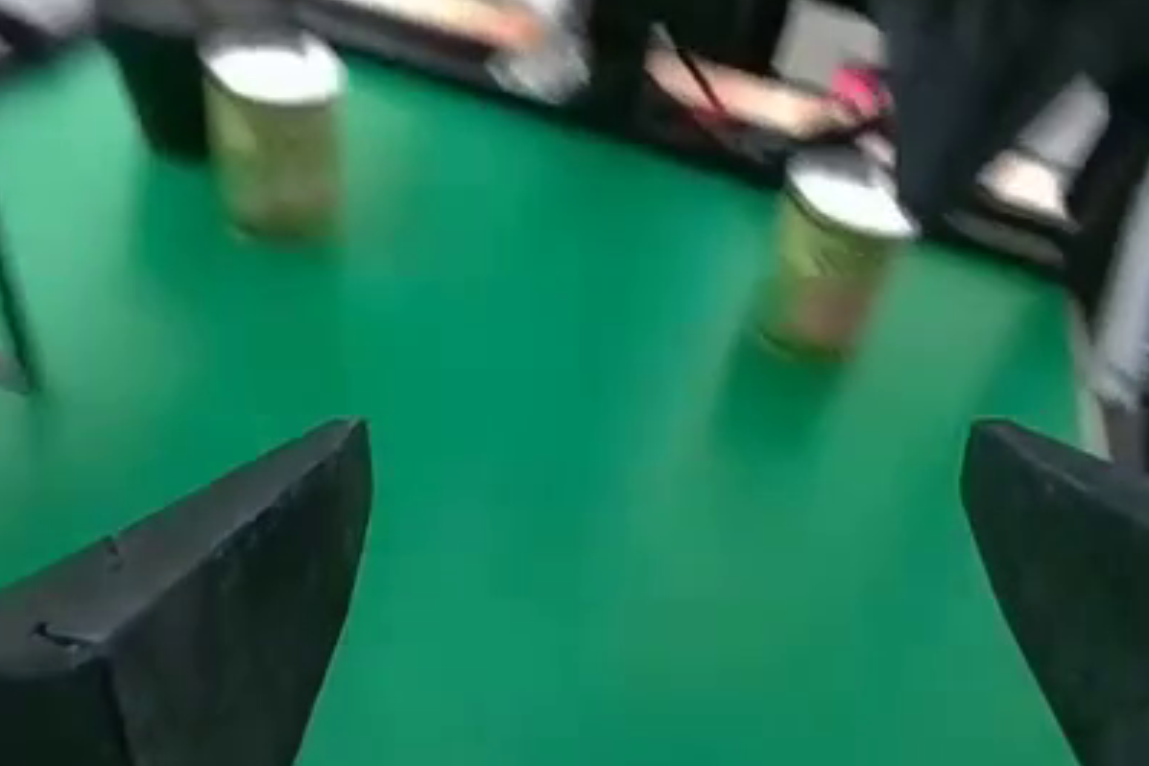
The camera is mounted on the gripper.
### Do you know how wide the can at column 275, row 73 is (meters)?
Around 0.064 m across.

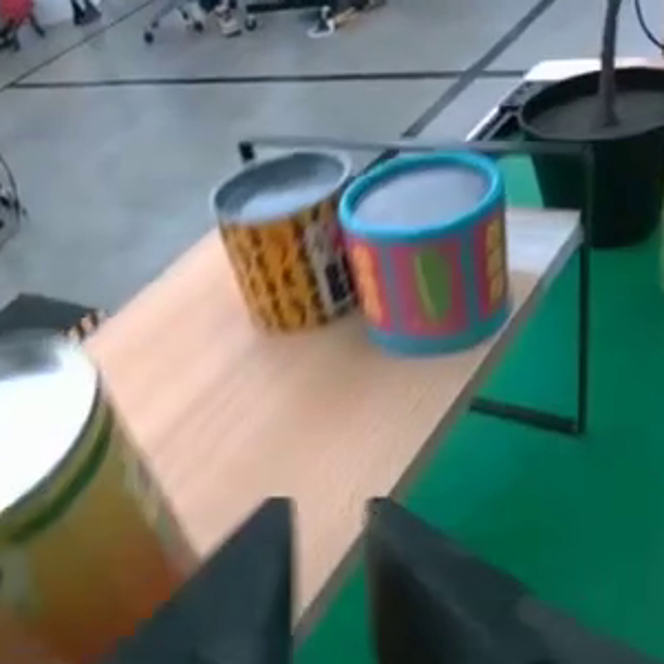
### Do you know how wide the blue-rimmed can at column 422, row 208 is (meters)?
Around 0.059 m across.

